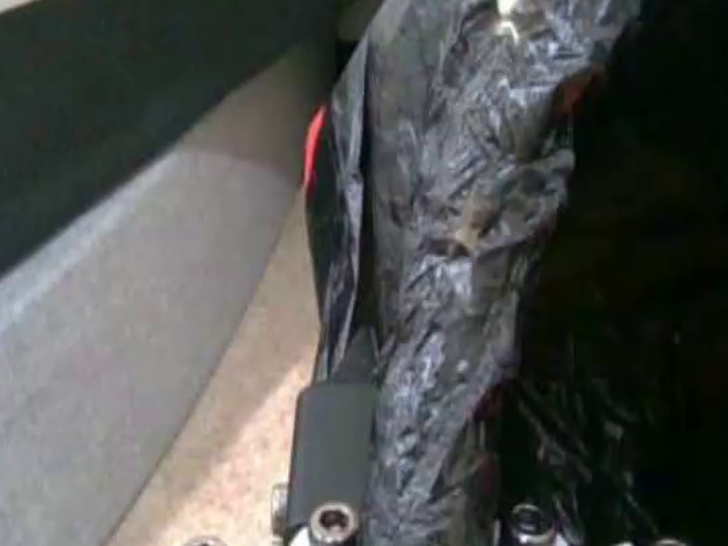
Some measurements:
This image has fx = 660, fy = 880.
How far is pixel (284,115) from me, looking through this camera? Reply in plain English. The camera is separated from pixel (284,115) by 0.783 m.
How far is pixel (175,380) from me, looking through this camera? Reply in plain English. The camera is separated from pixel (175,380) by 0.563 m.
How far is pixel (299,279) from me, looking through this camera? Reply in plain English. The camera is separated from pixel (299,279) by 0.727 m.
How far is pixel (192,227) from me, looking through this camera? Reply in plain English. The camera is separated from pixel (192,227) by 0.580 m.
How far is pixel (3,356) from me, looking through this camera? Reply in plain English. The camera is separated from pixel (3,356) by 0.404 m.
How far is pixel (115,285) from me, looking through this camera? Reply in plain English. The camera is separated from pixel (115,285) by 0.489 m.
